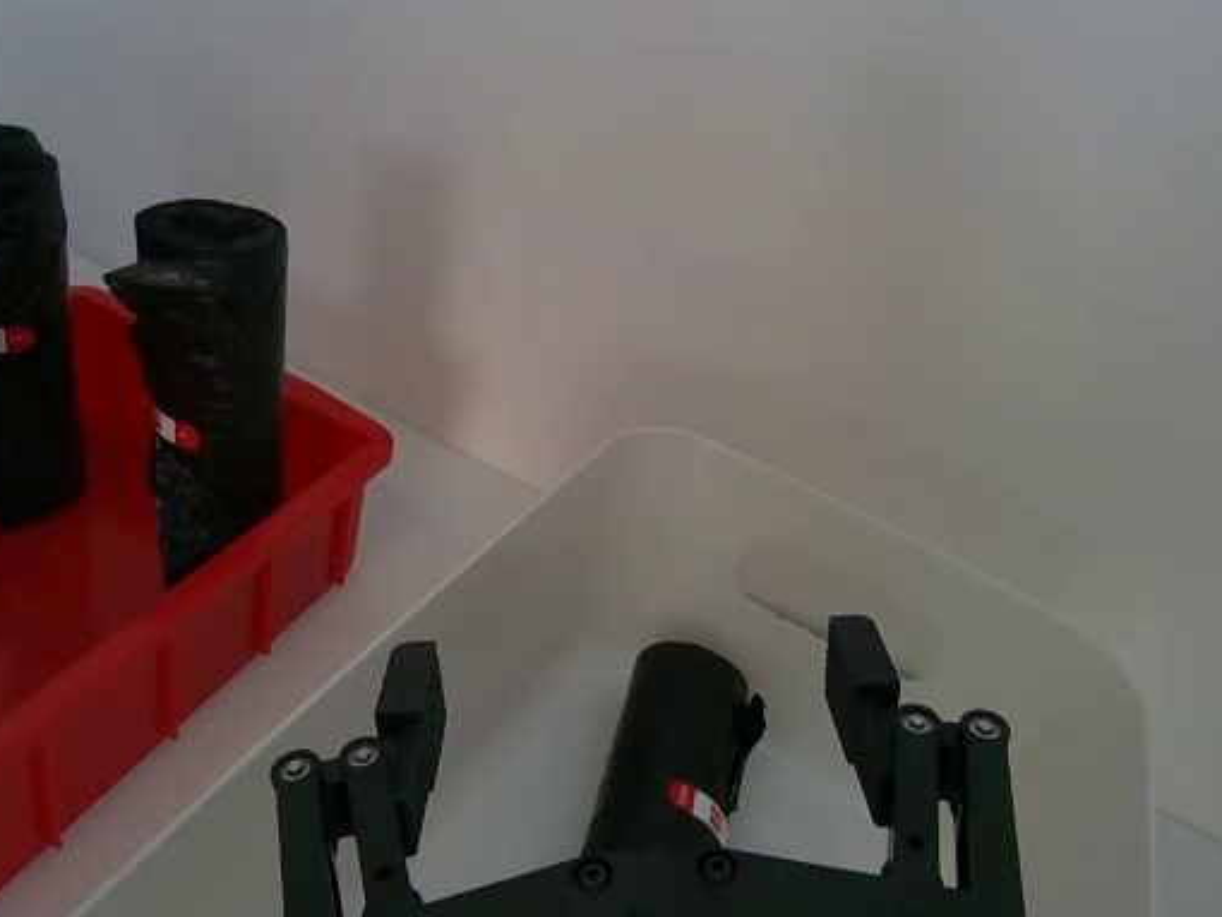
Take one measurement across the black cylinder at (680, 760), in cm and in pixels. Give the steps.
Real size: about 4.8 cm
Opposite edges: (614, 742), (741, 778)
Size in pixels = sqrt((741 - 614)^2 + (778 - 742)^2) = 132 px
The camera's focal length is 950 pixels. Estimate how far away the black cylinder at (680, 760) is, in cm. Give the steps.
Depth = focal length * real size / size in pixels = 950 * 4.8 / 132 = 34.5 cm
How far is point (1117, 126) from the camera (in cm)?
31.7
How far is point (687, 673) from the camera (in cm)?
36.5
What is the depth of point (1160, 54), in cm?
30.4
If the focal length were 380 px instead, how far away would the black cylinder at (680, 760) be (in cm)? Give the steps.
Depth = focal length * real size / size in pixels = 380 * 4.8 / 132 = 13.8 cm
